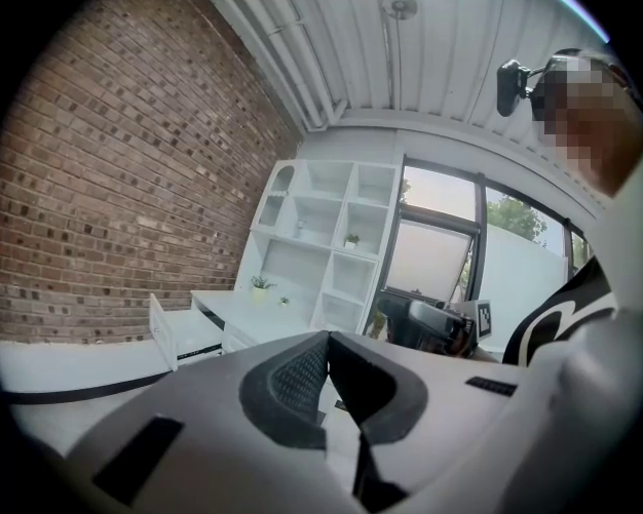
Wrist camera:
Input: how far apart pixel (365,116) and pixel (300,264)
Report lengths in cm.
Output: Best guess: 170.5 cm.
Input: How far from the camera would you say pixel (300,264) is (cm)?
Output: Roughly 129.0 cm from the viewpoint.
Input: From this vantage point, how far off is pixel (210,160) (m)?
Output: Approximately 0.814 m.
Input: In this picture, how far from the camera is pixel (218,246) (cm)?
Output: 107.4 cm from the camera.
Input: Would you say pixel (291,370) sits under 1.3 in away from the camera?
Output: No
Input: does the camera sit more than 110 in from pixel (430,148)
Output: No
